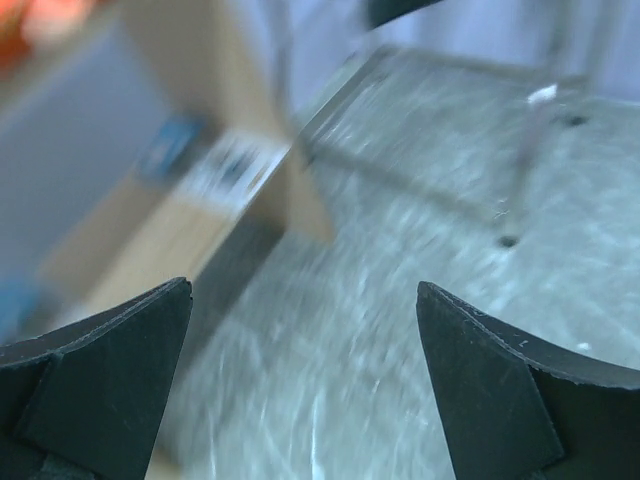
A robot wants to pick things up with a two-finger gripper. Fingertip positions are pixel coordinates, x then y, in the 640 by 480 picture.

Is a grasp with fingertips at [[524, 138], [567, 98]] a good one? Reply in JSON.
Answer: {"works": true}

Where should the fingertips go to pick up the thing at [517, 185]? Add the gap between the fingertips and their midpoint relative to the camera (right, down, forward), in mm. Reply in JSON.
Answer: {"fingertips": [[513, 111], [565, 122]], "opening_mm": 53, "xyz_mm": [237, -135, 417]}

